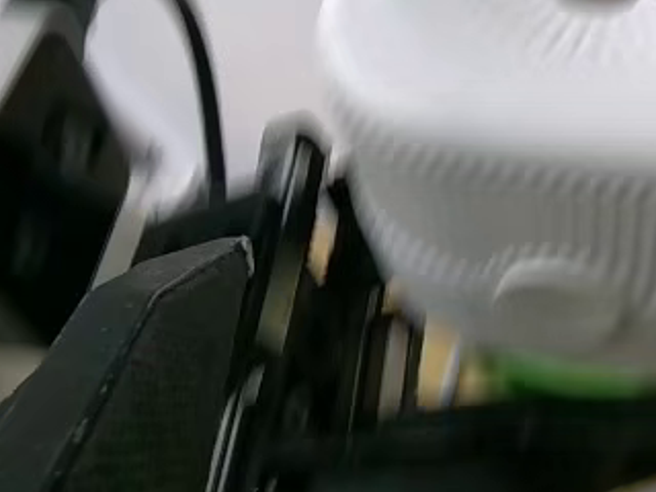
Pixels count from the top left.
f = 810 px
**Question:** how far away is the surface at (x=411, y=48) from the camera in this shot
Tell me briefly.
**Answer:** I'd say 76 mm.

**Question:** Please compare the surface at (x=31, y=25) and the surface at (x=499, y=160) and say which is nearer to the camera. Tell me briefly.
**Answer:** the surface at (x=499, y=160)

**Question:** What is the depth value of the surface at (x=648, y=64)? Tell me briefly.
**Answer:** Roughly 68 mm from the viewpoint.

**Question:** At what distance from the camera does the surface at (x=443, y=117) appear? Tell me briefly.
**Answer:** It's 71 mm away.

